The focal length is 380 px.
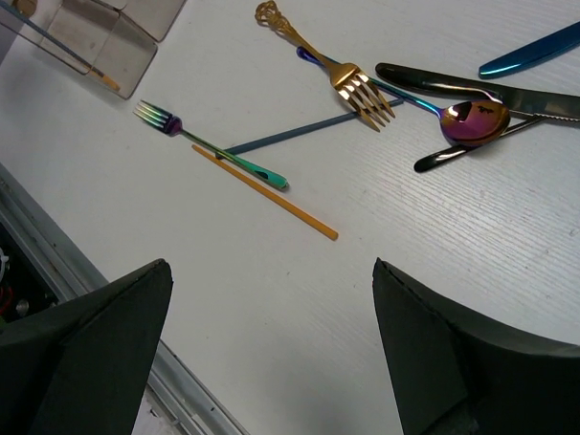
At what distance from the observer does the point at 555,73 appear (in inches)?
11.26

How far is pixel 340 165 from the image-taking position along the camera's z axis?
33.8cm

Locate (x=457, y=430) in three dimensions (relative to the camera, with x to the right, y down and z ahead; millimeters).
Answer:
(35, 44, 76)

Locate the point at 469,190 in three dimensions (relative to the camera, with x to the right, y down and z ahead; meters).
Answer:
(0.140, -0.021, 0.293)

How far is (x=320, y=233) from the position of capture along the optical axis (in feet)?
1.092

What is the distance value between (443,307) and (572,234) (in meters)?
0.232

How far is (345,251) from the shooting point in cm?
32.1

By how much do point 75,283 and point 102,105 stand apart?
0.733ft

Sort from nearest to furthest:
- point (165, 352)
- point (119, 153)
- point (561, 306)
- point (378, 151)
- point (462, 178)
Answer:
point (561, 306) < point (462, 178) < point (378, 151) < point (165, 352) < point (119, 153)

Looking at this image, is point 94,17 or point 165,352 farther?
point 94,17

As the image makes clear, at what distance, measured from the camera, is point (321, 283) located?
32.4cm

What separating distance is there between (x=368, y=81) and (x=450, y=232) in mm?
145

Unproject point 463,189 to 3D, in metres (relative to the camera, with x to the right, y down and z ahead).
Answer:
(0.137, -0.022, 0.295)

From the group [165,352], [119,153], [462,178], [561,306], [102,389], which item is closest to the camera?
[102,389]

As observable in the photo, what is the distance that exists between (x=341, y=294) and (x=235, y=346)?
0.111 metres

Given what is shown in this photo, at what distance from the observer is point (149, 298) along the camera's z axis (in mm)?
125

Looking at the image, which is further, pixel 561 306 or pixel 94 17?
pixel 94 17

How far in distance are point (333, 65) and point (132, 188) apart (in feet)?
0.847

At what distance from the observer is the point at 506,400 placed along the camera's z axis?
0.195 feet

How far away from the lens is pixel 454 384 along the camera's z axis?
0.254 ft

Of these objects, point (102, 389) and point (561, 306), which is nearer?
point (102, 389)

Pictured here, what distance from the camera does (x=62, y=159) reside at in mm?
484

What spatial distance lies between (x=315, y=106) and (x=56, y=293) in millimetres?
373
